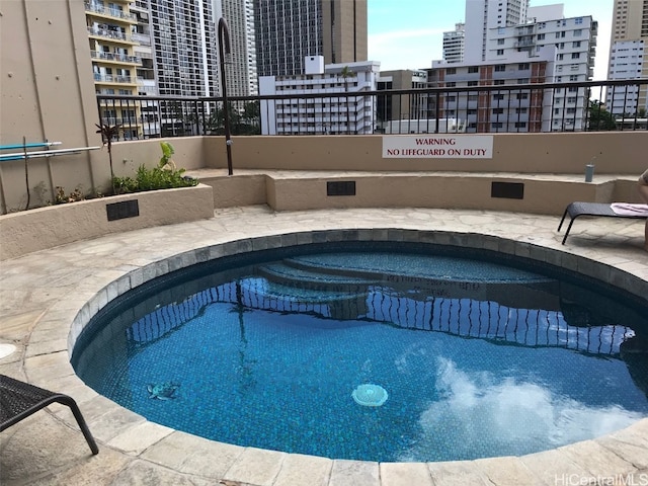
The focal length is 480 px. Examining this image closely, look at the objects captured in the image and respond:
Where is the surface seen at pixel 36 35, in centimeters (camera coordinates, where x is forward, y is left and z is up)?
(575, 346, 250)

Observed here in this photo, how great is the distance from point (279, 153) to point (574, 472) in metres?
7.42

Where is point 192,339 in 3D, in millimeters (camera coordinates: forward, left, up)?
(4281, 1176, -867)

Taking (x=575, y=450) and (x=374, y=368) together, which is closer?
(x=575, y=450)

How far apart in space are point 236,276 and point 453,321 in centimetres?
261

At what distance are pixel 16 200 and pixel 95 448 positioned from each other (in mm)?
4596

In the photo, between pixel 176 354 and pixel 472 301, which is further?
pixel 472 301

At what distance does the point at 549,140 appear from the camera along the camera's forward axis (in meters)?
7.50

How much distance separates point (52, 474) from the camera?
84.0 inches

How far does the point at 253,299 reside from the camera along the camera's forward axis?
522 centimetres

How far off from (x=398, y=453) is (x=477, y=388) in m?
1.00

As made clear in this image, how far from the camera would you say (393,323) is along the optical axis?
459 cm

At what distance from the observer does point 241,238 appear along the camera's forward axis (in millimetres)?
6051

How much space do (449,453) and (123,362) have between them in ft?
8.61

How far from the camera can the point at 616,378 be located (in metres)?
3.55

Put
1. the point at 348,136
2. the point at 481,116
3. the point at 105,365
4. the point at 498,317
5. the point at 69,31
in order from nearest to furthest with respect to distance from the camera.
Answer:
the point at 105,365, the point at 498,317, the point at 69,31, the point at 348,136, the point at 481,116

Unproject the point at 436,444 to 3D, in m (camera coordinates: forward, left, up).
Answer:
(2.80, -0.66, -1.18)

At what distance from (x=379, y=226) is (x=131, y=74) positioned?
215 feet

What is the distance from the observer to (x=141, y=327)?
4.54 m

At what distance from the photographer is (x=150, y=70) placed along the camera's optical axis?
72125 mm

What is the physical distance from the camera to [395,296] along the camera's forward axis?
524cm

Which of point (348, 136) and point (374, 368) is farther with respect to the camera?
point (348, 136)

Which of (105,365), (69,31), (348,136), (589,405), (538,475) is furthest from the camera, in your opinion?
(348,136)
